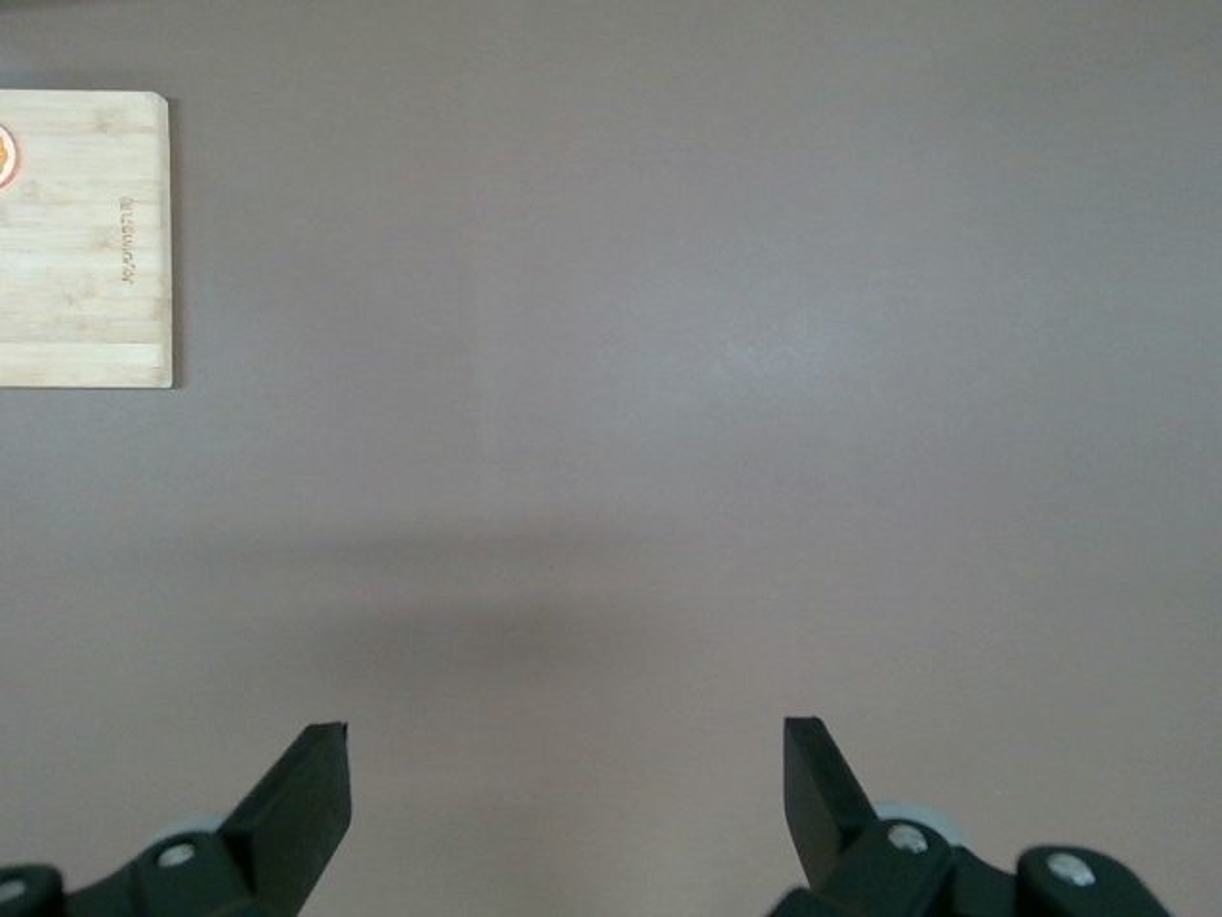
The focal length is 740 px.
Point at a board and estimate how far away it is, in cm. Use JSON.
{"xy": [86, 281], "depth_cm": 60.3}
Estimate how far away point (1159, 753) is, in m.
0.620
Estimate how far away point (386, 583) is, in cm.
62.7
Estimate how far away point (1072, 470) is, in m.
0.610
